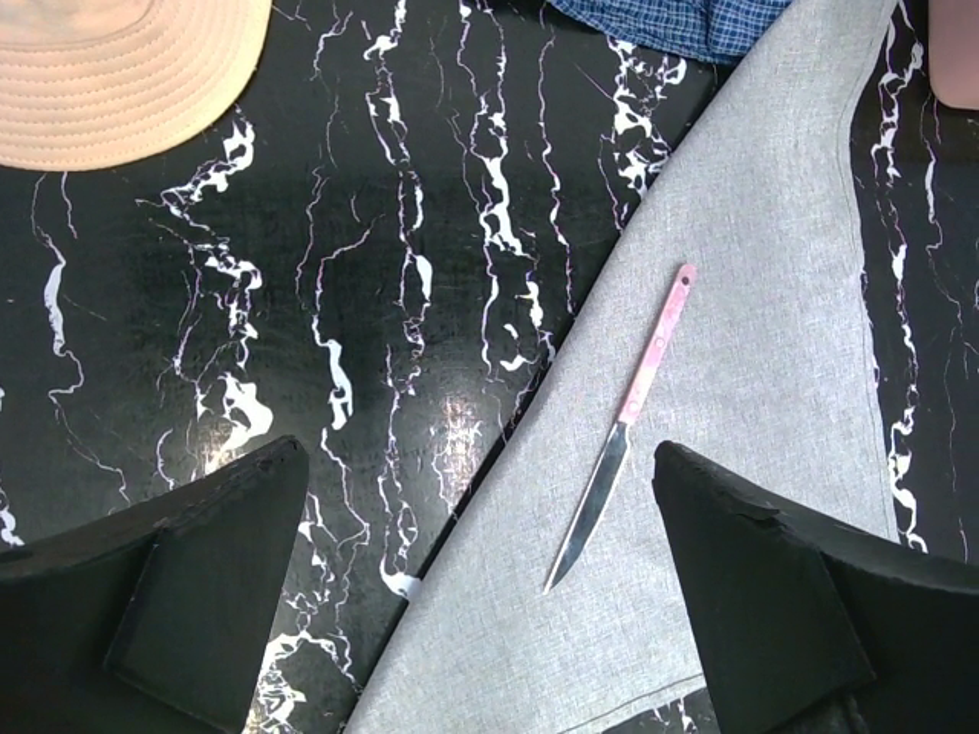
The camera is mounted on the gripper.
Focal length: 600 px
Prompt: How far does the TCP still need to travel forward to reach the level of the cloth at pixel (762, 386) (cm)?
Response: Roughly 18.8 centimetres.

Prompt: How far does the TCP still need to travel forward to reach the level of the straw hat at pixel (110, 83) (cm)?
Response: Roughly 21.5 centimetres.

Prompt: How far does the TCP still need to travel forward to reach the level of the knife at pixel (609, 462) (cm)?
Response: Roughly 12.9 centimetres.

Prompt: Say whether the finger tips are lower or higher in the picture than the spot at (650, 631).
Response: The finger tips are higher in the picture.

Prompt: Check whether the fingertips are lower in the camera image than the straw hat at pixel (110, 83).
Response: Yes.

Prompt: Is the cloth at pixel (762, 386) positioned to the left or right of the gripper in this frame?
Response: Easy: right.

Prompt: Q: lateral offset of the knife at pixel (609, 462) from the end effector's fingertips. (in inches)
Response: Looks like 3.1 inches to the right.

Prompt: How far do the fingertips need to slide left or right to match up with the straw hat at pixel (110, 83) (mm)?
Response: For the straw hat at pixel (110, 83): 188 millimetres to the left.

